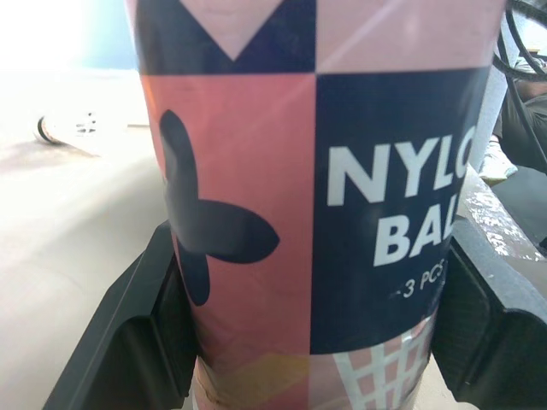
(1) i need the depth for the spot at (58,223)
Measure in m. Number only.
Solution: 0.186
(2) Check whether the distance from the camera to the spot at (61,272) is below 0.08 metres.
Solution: No
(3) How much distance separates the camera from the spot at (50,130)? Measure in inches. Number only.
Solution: 10.8
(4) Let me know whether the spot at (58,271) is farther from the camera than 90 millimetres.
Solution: Yes
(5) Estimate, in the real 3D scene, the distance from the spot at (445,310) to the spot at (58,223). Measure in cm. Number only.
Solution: 19.5
